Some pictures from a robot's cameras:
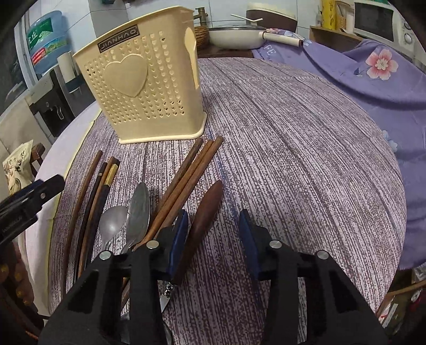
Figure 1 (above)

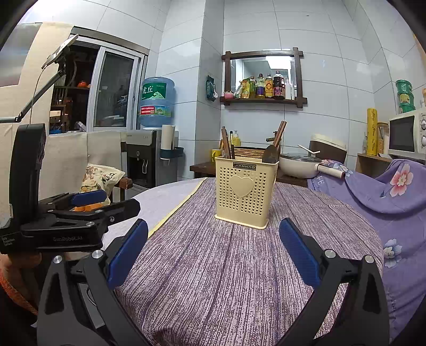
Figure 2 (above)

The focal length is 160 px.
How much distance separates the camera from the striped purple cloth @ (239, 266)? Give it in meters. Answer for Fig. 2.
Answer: 0.235 metres
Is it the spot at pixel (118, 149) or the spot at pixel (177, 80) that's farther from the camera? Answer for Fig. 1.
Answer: The spot at pixel (118, 149)
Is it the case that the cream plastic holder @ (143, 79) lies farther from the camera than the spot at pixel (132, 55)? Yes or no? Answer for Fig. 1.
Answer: Yes
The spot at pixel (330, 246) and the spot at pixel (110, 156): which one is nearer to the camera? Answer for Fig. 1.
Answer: The spot at pixel (330, 246)
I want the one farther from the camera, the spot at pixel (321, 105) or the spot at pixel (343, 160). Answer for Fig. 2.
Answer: The spot at pixel (321, 105)
